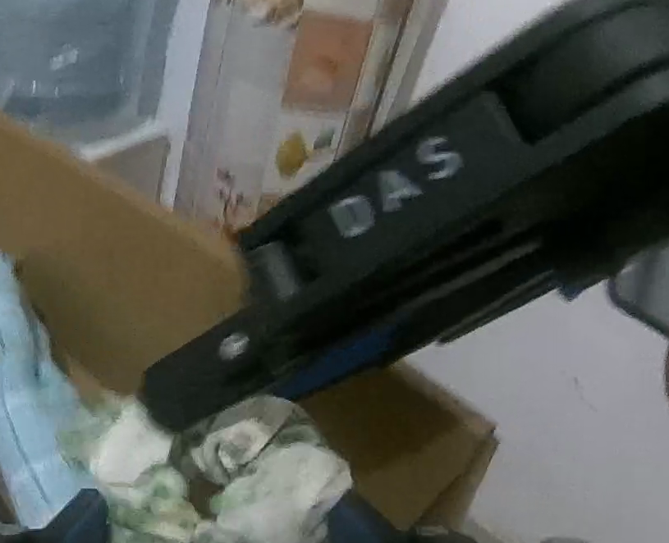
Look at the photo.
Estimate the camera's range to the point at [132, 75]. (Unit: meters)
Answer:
0.768 m
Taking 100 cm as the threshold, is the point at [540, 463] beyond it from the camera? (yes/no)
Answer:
No
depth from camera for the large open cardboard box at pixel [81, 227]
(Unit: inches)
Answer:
10.7 in
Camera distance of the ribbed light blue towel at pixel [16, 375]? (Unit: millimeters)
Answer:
219 mm
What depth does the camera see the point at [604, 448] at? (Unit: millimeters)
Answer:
654 mm
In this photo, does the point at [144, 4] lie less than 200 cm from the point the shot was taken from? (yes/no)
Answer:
Yes
